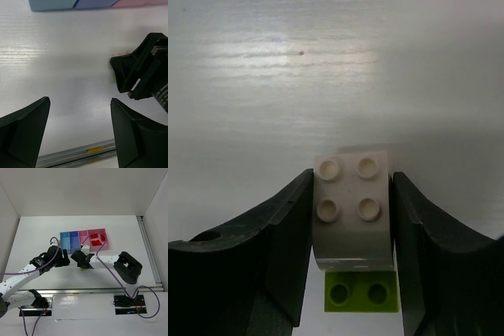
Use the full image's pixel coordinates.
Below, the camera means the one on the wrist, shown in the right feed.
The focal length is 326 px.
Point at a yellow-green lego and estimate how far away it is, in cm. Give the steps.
Location: (360, 292)
Edge pixels: (362, 272), (362, 312)
Size in the image = 312 − 272 = 40 px
True size ≈ 1.6 cm
Distance from the camera = focal length × true size ÷ size in the image = 326 × 1.6 ÷ 40 = 13.0 cm
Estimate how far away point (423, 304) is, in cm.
6.3
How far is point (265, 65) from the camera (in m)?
0.154
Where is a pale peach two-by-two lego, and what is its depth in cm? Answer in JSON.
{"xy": [352, 214], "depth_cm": 12.7}
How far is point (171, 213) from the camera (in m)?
0.175
